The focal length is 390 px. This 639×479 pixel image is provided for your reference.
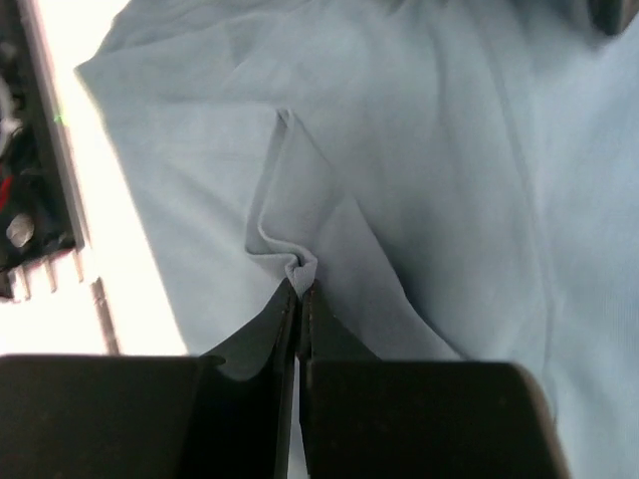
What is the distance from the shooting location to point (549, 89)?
149mm

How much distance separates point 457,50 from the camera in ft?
0.52

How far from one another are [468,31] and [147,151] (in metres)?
0.17

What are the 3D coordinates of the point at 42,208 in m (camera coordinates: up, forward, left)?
(0.021, 0.260, 0.185)

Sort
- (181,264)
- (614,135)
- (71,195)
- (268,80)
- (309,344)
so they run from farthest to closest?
(71,195) → (181,264) → (268,80) → (614,135) → (309,344)

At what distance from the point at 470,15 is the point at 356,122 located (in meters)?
0.06

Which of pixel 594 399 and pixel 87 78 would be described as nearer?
pixel 594 399

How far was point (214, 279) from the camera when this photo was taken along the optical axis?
215 mm

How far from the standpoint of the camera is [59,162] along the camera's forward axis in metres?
0.26

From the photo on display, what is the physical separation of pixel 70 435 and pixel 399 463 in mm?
25

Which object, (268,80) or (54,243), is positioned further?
(54,243)

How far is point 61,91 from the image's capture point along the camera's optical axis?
10.14 inches

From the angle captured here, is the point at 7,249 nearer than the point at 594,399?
No

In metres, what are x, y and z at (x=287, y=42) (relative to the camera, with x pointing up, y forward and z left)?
(0.095, 0.190, 0.015)

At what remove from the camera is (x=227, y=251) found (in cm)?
20.8

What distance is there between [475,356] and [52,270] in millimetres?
273

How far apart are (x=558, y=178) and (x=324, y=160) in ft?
0.32

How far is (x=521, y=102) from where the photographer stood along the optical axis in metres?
0.15

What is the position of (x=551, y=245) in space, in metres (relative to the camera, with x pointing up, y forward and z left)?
(-0.002, 0.152, -0.090)

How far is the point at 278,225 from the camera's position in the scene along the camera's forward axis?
0.19m

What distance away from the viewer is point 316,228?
0.601ft

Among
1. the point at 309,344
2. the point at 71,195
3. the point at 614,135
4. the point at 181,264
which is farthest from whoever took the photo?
the point at 71,195

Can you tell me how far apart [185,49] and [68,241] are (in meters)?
0.15
